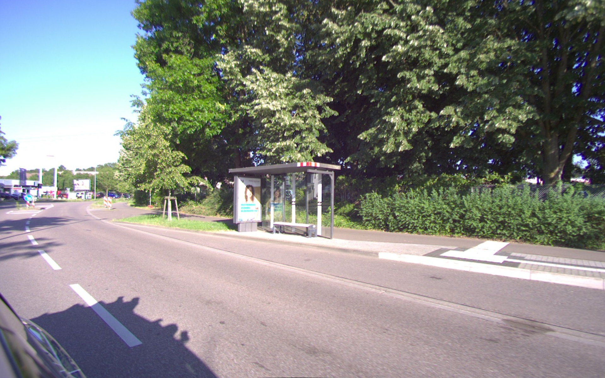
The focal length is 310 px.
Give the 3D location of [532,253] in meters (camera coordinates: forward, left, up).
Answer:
(7.56, -5.63, -1.54)

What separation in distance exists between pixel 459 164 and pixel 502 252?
5998mm

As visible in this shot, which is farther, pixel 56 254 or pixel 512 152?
pixel 512 152

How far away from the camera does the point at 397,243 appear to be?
31.6 feet

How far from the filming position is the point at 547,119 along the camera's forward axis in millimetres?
10809

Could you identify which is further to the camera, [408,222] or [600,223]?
[408,222]

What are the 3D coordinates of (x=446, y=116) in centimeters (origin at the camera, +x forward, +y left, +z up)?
(964, -457, 213)

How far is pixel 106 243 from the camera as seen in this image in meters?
10.3

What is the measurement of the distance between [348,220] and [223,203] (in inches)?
373

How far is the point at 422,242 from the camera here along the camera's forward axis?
9612 mm

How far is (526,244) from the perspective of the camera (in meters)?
9.35

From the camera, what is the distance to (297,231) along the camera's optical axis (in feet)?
41.2

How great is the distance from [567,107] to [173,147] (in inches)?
654

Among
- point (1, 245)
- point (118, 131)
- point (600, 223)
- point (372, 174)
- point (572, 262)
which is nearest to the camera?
point (572, 262)

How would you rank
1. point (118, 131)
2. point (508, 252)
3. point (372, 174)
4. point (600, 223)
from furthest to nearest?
1. point (372, 174)
2. point (118, 131)
3. point (600, 223)
4. point (508, 252)

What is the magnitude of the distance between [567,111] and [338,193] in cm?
929

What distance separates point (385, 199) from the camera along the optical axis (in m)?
13.1

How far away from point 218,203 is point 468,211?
50.2 feet

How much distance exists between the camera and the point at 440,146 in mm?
13820

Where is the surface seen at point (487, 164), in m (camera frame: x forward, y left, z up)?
(12.88, -7.75, 0.93)

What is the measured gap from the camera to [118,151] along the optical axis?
3454 cm

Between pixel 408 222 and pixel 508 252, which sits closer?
pixel 508 252

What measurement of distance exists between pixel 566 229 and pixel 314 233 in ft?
25.9
